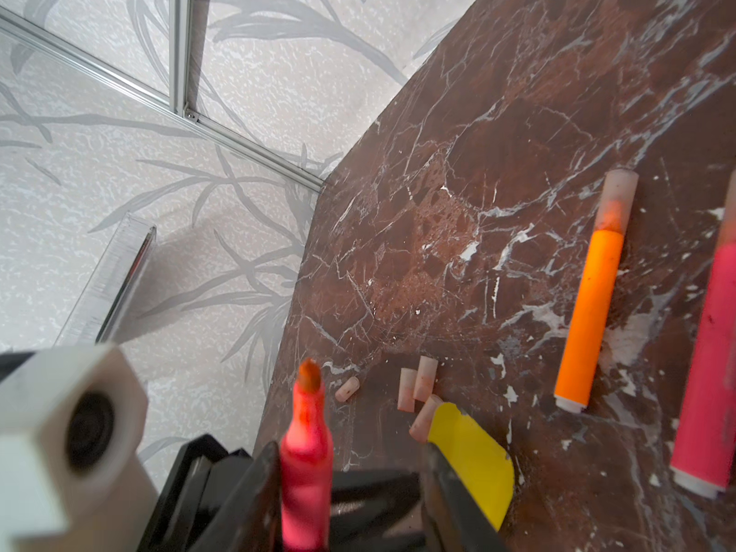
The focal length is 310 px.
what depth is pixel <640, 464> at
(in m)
About 0.156 metres.
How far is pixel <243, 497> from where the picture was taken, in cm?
About 6.9 centimetres.
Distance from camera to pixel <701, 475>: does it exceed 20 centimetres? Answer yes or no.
No.
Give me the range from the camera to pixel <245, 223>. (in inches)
About 31.5 inches.
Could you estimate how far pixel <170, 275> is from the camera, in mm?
About 684 millimetres.
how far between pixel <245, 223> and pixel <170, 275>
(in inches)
About 8.5 inches.
